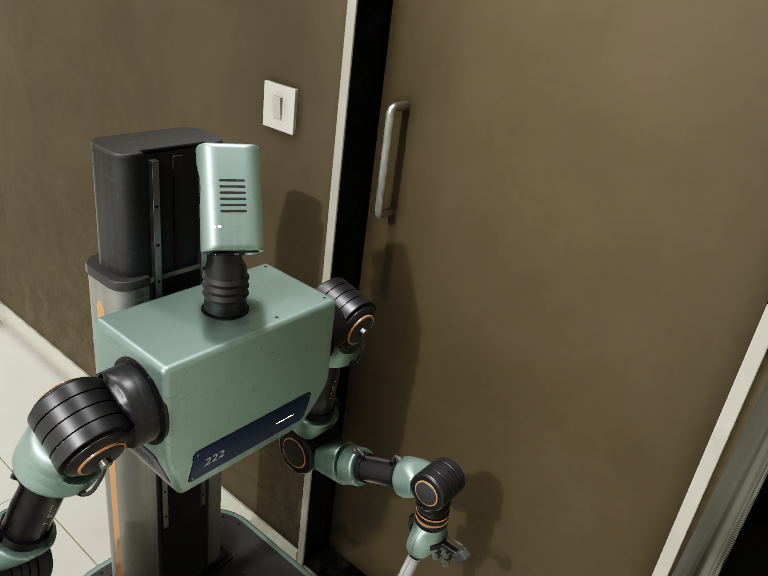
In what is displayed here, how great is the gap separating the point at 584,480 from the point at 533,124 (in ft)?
2.02

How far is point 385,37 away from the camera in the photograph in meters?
1.20

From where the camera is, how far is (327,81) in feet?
3.96

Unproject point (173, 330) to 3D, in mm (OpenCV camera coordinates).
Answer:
(-289, 58, 930)

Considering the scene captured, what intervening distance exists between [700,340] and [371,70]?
0.70 m

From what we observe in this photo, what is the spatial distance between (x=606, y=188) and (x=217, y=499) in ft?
3.06

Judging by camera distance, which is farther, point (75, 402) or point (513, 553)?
point (513, 553)

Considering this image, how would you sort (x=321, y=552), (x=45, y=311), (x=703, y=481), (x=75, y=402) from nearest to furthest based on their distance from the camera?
(x=75, y=402) < (x=703, y=481) < (x=321, y=552) < (x=45, y=311)

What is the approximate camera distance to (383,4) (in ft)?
3.81

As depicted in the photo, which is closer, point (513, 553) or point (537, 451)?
point (537, 451)

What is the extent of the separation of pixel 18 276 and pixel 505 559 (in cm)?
192.9

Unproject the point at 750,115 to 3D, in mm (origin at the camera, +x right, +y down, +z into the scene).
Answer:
(470, -221, 869)

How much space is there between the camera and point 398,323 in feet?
4.50

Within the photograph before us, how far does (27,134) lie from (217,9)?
101.5 cm

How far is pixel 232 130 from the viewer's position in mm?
1412

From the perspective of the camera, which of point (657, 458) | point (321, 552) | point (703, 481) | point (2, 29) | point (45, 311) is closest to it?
point (703, 481)

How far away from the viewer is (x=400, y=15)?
3.830 ft

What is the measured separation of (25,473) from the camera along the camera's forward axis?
2.741ft

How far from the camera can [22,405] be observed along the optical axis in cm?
217.7

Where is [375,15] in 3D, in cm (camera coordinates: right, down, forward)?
(-1.4, -46.5, 115.6)

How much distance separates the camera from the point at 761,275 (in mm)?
913

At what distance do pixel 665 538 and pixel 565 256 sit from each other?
49.4cm

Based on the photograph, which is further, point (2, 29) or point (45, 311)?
point (45, 311)
